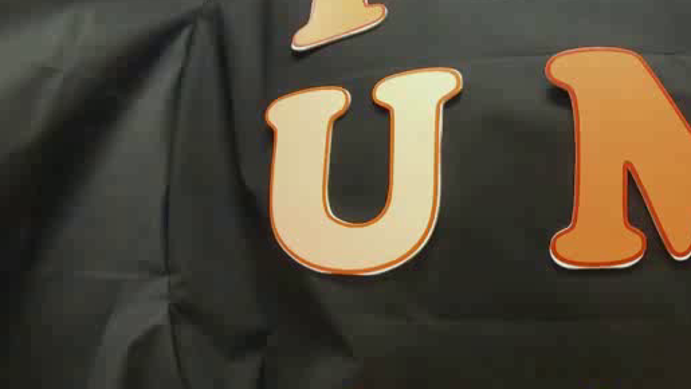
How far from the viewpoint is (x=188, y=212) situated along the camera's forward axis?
2.855 feet

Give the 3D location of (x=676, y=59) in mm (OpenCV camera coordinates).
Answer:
(438, -231, 438)

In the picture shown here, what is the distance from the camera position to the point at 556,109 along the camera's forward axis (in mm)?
493

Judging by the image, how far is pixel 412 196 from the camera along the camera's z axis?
564 mm

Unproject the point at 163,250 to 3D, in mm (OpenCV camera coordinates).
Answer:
(-393, 121, 847)

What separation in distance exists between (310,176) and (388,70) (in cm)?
22.2

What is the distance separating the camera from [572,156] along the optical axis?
0.472 metres

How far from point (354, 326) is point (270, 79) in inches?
21.61

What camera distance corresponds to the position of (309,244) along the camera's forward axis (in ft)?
2.147

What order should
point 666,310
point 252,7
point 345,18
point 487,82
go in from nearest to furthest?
point 666,310 < point 487,82 < point 345,18 < point 252,7

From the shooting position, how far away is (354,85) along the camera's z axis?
2.229 feet

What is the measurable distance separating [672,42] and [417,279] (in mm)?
538

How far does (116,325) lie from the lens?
71.4 cm

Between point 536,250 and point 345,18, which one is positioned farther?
point 345,18

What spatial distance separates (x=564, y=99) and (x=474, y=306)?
1.080ft

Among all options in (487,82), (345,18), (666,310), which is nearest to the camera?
(666,310)

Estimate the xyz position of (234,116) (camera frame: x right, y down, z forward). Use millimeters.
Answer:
(-244, -187, 885)

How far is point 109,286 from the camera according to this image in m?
0.731

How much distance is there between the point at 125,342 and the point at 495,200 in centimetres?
72.7

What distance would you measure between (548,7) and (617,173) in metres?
0.318

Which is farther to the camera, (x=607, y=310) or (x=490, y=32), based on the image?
(x=490, y=32)

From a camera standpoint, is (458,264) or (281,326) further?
(281,326)

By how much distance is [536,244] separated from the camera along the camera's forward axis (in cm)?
48.1
